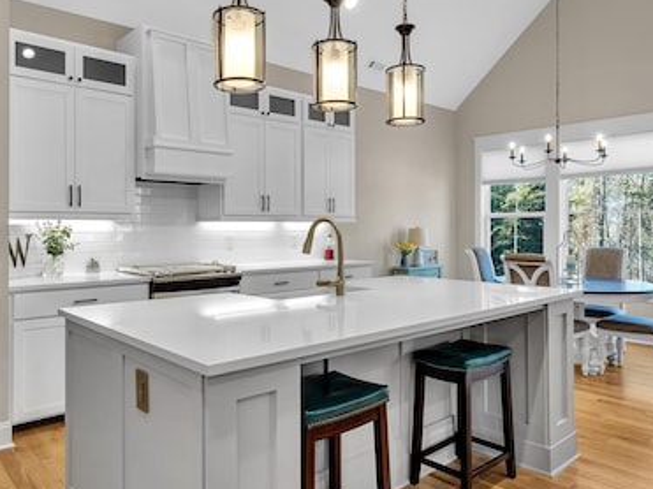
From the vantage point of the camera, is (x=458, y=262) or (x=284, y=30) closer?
(x=284, y=30)

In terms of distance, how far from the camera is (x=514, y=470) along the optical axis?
2.87 m

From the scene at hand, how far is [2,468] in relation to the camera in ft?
9.28

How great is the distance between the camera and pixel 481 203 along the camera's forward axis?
736 centimetres

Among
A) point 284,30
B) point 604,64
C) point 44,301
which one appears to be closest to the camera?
point 44,301

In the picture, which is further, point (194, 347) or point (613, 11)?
point (613, 11)

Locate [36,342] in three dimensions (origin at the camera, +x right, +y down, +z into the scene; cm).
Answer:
(-181, 61, 331)

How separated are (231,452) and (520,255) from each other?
3.68 metres

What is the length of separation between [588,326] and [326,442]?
122 inches

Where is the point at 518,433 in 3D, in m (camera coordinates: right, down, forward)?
(1.01, 1.00, 3.01)

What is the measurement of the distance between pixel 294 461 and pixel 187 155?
3.01 m

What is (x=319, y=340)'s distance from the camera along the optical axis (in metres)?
1.71

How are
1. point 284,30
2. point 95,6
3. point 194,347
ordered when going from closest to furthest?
point 194,347, point 95,6, point 284,30

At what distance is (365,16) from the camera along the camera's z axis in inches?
215

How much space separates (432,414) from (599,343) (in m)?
2.62

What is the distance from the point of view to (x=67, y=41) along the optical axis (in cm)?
383

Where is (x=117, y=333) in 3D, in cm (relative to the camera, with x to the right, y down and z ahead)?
(-69, 29, 177)

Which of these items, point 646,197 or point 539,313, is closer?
point 539,313

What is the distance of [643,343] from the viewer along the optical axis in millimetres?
5975

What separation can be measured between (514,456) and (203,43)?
3.58 m

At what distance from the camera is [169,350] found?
152 centimetres

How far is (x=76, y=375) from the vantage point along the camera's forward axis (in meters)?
2.15

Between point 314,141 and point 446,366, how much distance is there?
3312 mm
